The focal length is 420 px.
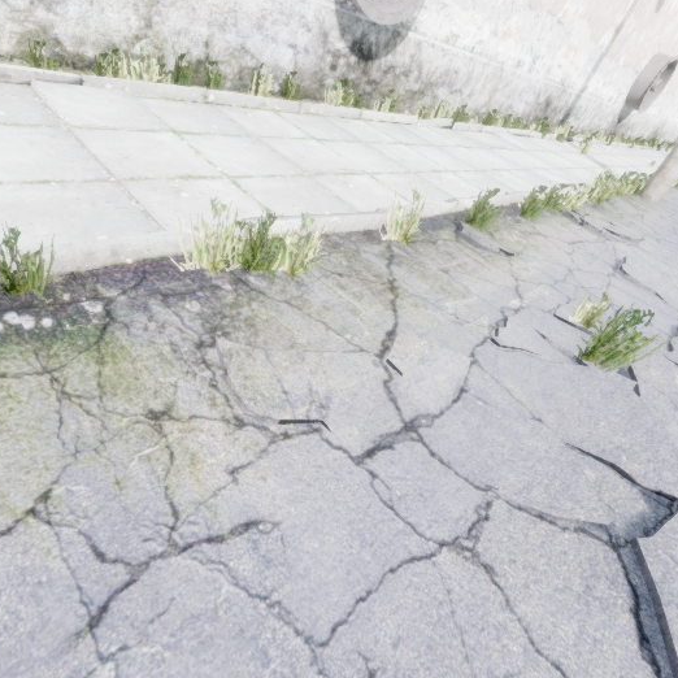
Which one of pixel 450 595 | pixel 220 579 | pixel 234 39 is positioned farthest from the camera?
pixel 234 39

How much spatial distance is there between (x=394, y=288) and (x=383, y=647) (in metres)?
2.37

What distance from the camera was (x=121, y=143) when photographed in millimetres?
3717

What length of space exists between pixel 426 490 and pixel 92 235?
8.10 ft

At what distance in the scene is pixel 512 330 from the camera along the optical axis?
10.6ft

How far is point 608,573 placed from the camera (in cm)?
190

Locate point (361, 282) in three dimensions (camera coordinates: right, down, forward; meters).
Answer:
(0.17, -0.43, 3.18)

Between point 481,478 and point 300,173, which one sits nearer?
point 481,478

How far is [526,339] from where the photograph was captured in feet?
10.6

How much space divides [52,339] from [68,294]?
0.35 m

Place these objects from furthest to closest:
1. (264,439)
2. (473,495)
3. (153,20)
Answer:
(153,20) → (473,495) → (264,439)

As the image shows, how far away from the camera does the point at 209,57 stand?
18.7ft

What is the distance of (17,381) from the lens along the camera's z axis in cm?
172

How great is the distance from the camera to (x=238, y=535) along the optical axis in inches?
60.1

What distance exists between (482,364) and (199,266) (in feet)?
6.54

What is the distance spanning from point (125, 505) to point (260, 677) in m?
0.72

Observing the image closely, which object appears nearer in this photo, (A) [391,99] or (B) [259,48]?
(B) [259,48]

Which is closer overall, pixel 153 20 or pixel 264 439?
pixel 264 439

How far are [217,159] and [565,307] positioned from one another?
3.63m

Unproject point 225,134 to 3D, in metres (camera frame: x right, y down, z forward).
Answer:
(-1.28, -2.30, 4.71)

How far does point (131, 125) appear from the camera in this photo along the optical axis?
4.06 metres

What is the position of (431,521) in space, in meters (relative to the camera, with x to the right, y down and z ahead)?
(0.41, 0.81, 1.82)

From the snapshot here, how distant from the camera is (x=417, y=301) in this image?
3218 millimetres
